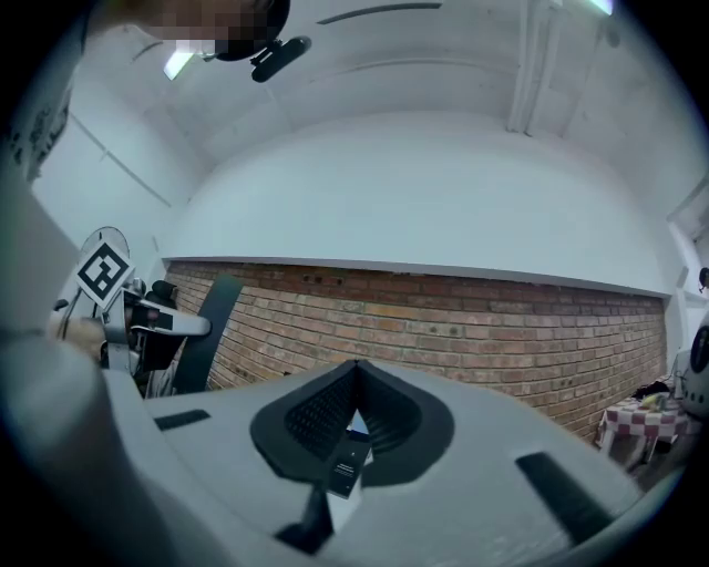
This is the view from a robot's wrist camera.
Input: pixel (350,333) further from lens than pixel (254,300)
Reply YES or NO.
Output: NO
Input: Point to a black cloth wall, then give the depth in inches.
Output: No black cloth wall in view, so I can't say.
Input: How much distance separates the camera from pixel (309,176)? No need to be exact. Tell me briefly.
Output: Pixel (309,176) appears at a camera distance of 40 inches.
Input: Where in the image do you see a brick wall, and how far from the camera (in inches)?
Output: (499,333), 22 inches
